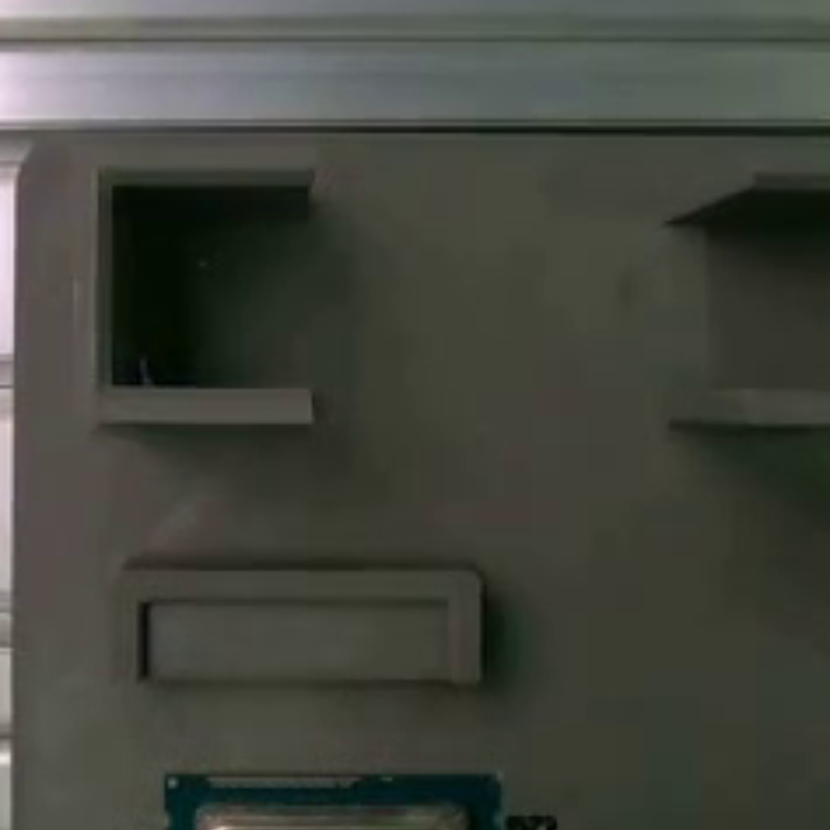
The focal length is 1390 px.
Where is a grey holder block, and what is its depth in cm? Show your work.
Pixel: (194, 621)
Edge pixels: (124, 626), (481, 626)
Span in the image = 481 - 124 = 357 px
Physical span ≈ 5.6 cm
Depth = focal length * physical span / span in the image = 1390 * 5.6 / 357 = 21.8 cm
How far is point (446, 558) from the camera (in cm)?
23.0
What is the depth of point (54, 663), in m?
0.23
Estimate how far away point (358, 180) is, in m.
0.23
